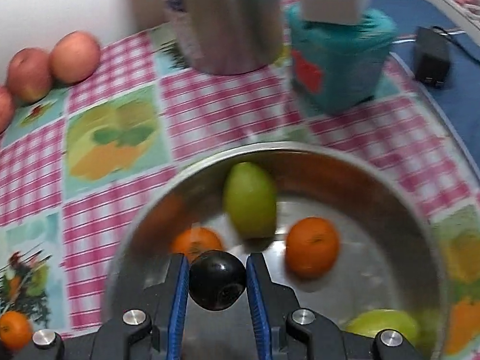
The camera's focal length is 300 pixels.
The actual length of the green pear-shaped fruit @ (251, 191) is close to 5.2 centimetres.
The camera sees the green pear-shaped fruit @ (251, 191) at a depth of 19.5 centimetres.
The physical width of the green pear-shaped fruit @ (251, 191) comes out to 3.6 centimetres.
